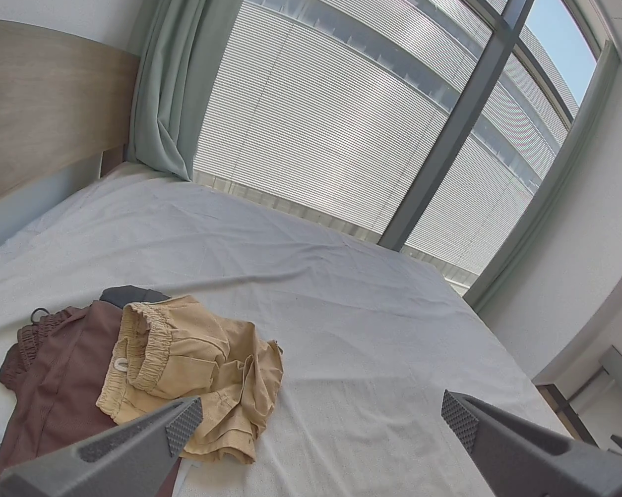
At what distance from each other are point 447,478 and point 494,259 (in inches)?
72.83

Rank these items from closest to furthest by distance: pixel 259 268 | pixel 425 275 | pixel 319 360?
pixel 319 360, pixel 259 268, pixel 425 275

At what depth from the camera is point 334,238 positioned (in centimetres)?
129.8

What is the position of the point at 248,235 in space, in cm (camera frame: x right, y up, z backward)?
(-22.9, 4.9, -93.0)

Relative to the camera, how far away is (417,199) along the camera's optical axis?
1508mm

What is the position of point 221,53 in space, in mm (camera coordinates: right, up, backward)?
(-366, 810, -894)

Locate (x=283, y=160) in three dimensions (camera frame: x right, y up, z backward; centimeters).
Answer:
(-14.2, 45.5, -129.4)

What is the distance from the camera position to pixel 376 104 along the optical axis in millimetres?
1259

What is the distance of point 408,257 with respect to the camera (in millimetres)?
1591

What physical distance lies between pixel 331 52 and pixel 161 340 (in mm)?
1355

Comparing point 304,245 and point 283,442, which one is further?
point 304,245

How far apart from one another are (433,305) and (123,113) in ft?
5.238

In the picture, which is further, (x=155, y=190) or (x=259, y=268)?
(x=155, y=190)

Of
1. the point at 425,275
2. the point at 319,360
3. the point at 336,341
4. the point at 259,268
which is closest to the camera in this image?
the point at 319,360

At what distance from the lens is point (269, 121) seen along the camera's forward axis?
3.869 feet

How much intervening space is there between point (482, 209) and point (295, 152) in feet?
4.435

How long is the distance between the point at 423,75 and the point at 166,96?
1297 mm

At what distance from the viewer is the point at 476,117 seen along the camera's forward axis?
4.136 feet

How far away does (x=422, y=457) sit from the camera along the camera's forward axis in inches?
15.91

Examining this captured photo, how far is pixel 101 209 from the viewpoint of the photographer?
65.3 centimetres

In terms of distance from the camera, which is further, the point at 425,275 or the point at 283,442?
the point at 425,275

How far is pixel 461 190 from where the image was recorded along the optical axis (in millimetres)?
1511

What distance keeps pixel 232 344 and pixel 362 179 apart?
1.257 meters
